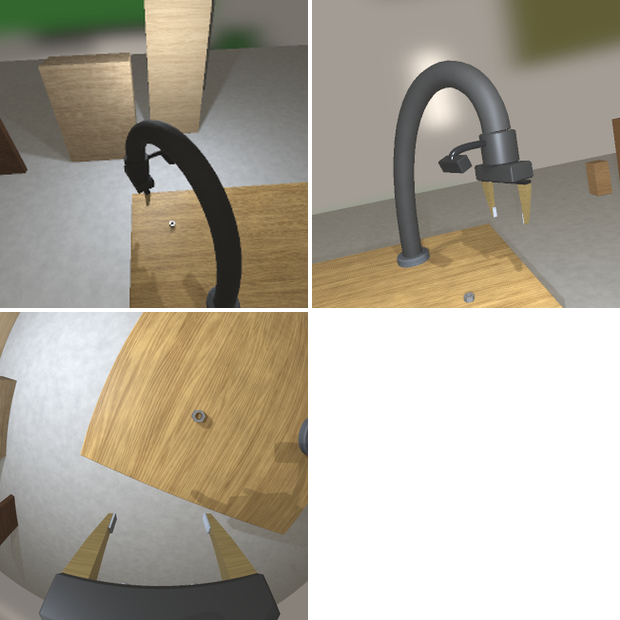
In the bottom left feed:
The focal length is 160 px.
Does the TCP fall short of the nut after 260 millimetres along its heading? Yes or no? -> No.
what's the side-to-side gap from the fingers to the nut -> Around 68 millimetres to the right.
